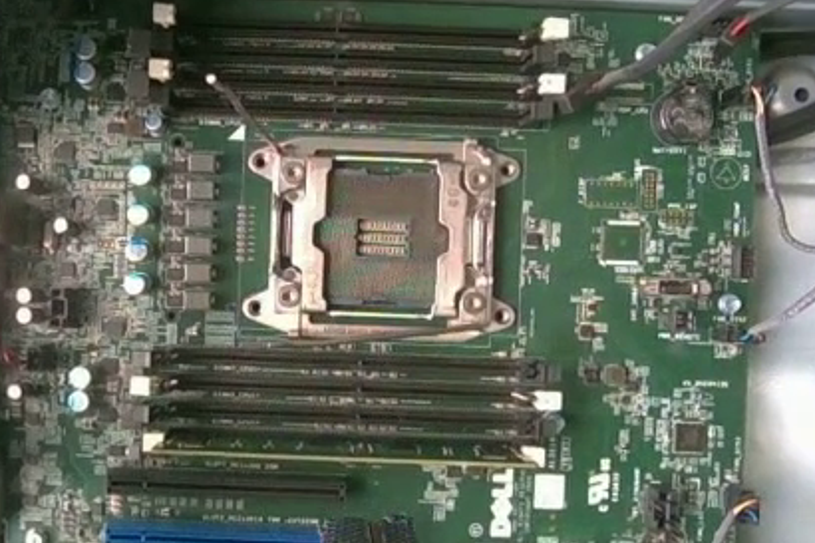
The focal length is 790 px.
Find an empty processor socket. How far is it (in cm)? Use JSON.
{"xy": [378, 241], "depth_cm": 30.0}
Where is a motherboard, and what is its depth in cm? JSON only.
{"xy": [619, 309], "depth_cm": 30.2}
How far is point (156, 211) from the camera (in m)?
0.303
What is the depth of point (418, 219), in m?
0.300
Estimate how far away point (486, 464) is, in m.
0.271
